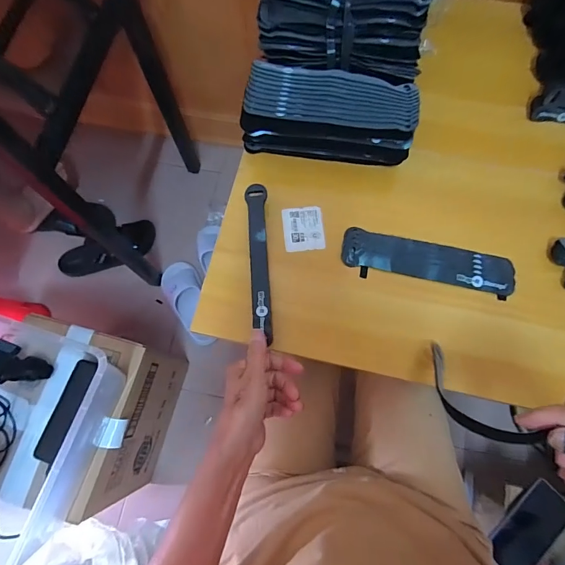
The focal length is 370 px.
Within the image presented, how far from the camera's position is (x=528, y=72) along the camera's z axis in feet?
1.75

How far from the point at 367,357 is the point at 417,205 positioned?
9.04 inches

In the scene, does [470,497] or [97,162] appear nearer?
[470,497]

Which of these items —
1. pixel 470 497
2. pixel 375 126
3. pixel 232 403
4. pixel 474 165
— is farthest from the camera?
pixel 470 497

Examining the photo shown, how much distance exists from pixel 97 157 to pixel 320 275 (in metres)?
0.99

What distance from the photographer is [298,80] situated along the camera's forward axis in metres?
0.44

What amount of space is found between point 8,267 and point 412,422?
1.27 metres

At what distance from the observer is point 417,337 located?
421 millimetres

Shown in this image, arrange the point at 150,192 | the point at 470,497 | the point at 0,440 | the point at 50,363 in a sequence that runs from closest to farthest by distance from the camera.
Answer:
1. the point at 0,440
2. the point at 50,363
3. the point at 470,497
4. the point at 150,192

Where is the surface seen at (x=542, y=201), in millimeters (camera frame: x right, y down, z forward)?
(335, -105, 475)

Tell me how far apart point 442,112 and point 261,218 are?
34.5 centimetres

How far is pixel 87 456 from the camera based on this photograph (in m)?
0.58

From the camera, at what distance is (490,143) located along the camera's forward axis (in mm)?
531

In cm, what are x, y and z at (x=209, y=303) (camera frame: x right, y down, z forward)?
(-8.4, 2.5, 42.3)

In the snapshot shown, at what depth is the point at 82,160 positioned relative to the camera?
43.40 inches

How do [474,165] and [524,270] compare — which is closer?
[524,270]

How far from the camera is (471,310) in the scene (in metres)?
0.42

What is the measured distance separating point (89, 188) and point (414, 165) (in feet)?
3.28

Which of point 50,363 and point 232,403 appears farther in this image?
point 50,363

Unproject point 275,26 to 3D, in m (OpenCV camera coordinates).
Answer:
(-0.008, -0.322, 0.465)

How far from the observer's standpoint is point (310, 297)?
1.438ft

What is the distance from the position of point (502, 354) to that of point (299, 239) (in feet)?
0.88

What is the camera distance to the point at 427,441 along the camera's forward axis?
44.0 cm
